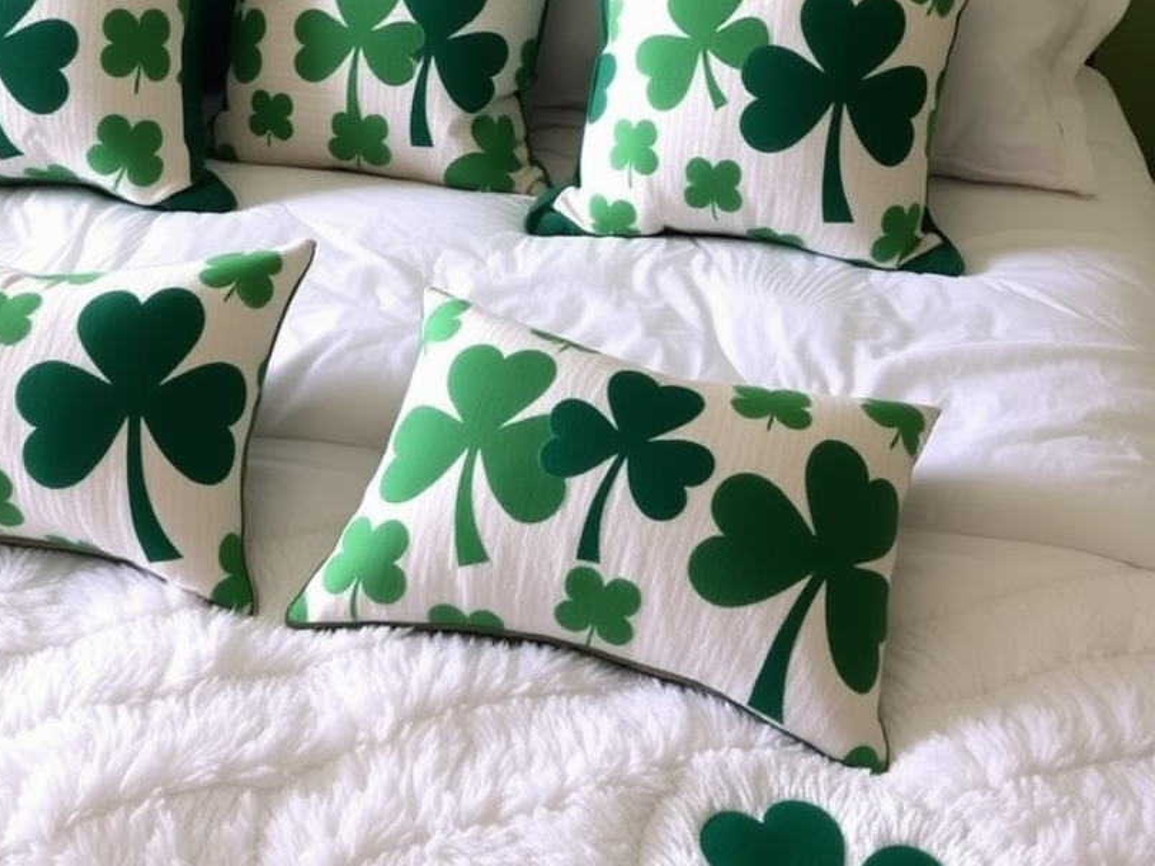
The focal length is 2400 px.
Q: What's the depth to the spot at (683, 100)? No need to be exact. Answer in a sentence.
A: The spot at (683, 100) is at a depth of 256 cm.
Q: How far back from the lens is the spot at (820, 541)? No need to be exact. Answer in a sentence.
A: From where the picture was taken, the spot at (820, 541) is about 211 cm away.
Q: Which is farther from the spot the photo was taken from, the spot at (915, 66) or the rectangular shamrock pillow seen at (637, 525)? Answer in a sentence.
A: Given the spot at (915, 66) and the rectangular shamrock pillow seen at (637, 525), the farther one from the lens is the spot at (915, 66).
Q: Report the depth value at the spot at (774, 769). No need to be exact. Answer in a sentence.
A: Along the camera's viewing axis, the spot at (774, 769) is 204 cm out.
